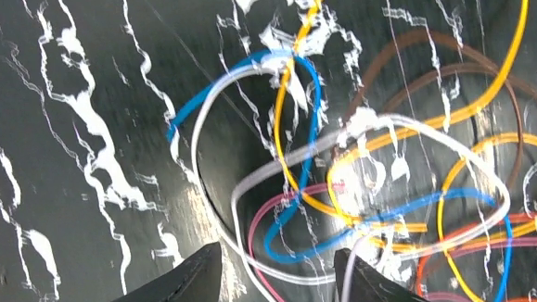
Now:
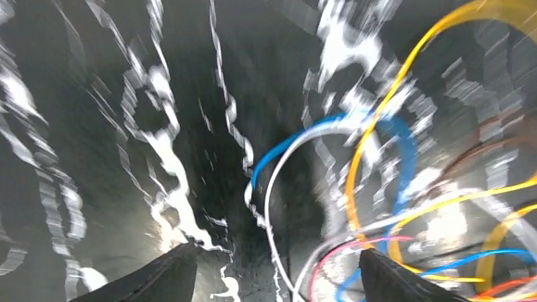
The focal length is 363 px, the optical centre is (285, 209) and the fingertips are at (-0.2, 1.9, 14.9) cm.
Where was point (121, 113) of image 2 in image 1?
[43, 80]
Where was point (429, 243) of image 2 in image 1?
[370, 187]
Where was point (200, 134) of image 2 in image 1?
[118, 91]
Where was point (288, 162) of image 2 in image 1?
[211, 111]
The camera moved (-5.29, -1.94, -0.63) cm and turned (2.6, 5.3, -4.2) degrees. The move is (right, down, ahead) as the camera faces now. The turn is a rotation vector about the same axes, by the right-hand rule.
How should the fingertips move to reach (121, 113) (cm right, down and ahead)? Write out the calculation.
Match in image 1: (43, 80)
Lens distortion: small
With the camera's turn undone = (43, 80) rotated by (-2.6, -5.3, 4.2) degrees = (6, 71)
Disparity in x = 6 − 121 = -115 px
Pixels from centre = 6 − 285 = -279 px
Depth = (focal length × move right − pixels from centre × move ahead) / disparity = (363 × (-5.29) − (-279) × (-0.63)) / (-115) = (-1920.27 − 175.77) / (-115) = -2096.04 / (-115) = 18.2 cm
Right of the camera = (x − centre x) × depth / focal length = (121 − 285) × 18.2 / 363 = -8.2 cm
Down from the camera = (y − centre y) × depth / focal length = (113 − 209) × 18.2 / 363 = -4.8 cm
Offset = (right, down, depth) − fingertips = (-8.2, -4.8, 18.2) − (-0.2, 1.9, 14.9) = (-8.0, -6.7, 3.3) cm
Between the fingers? no
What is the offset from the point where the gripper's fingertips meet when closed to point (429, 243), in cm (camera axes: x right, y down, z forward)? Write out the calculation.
Match in image 1: (370, 187)
Lens distortion: small
With the camera's turn undone = (370, 187) rotated by (-2.6, -5.3, 4.2) degrees = (336, 209)
Disparity in x = 336 − 429 = -93 px
Pixels from centre = 336 − 285 = 51 px
Depth = (focal length × move right − pixels from centre × move ahead) / disparity = (363 × (-5.29) − 51 × (-0.63)) / (-93) = (-1920.27 − (-32.13)) / (-93) = -1888.14 / (-93) = 20.3 cm
Right of the camera = (x − centre x) × depth / focal length = (429 − 285) × 20.3 / 363 = 8.1 cm
Down from the camera = (y − centre y) × depth / focal length = (243 − 209) × 20.3 / 363 = 1.9 cm
Offset = (right, down, depth) − fingertips = (8.1, 1.9, 20.3) − (-0.2, 1.9, 14.9) = (8.3, 0.0, 5.4) cm
Between the fingers? no
